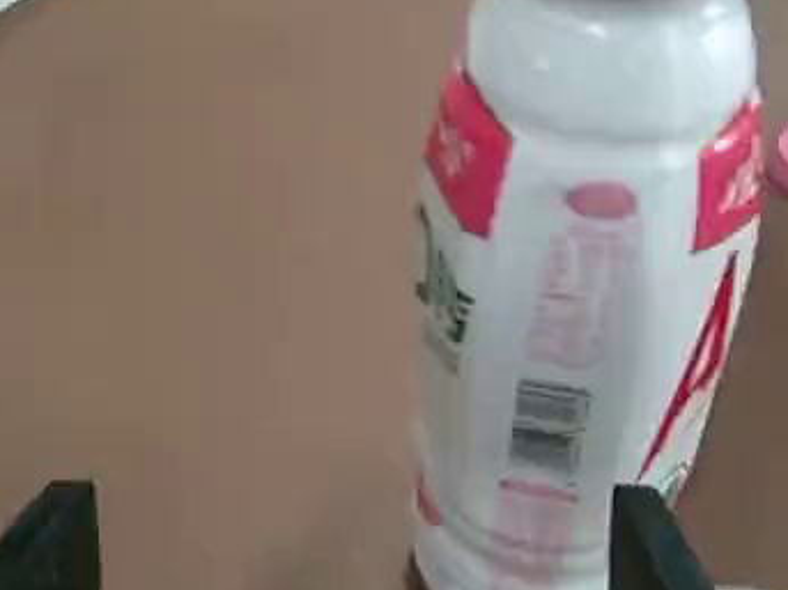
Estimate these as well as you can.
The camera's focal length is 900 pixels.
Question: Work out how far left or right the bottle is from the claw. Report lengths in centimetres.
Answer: 4 centimetres right

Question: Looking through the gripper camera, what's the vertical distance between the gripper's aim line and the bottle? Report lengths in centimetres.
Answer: 5 centimetres up

